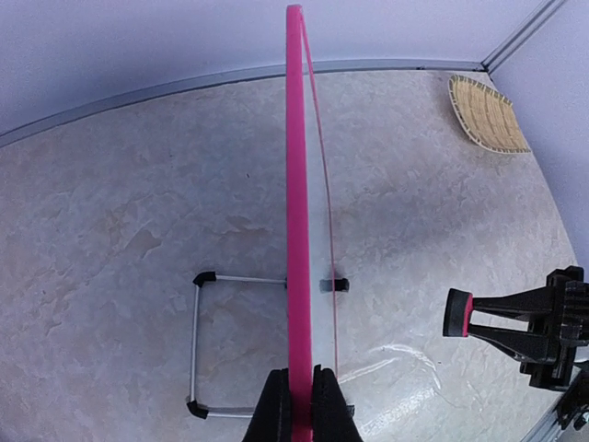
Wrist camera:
Question: is the woven straw mat at column 488, row 113 closer than 75 centimetres to the camera
Answer yes or no.
Answer: Yes

Question: Depth of the point at column 355, row 316 from the viewer?
Answer: The image puts the point at column 355, row 316 at a depth of 37.1 centimetres.

Question: What is the direct line distance between the woven straw mat at column 488, row 113 and the point at column 355, row 316?
Answer: The actual distance between the woven straw mat at column 488, row 113 and the point at column 355, row 316 is close to 49.4 centimetres.

Question: what is distance of the point at column 112, row 87 to the camera
Answer: Relative to the camera, the point at column 112, row 87 sits at a depth of 37.7 centimetres.

Question: I'm trying to figure out how much farther back the point at column 546, row 55 is than the point at column 388, row 13. Any idea?
Answer: The point at column 546, row 55 is farther from the camera than the point at column 388, row 13 by 9.3 centimetres.

Question: How far do you reckon the point at column 388, row 13 is from the point at column 546, row 55?
Answer: The estimated distance from the point at column 546, row 55 to the point at column 388, row 13 is 44.4 centimetres.

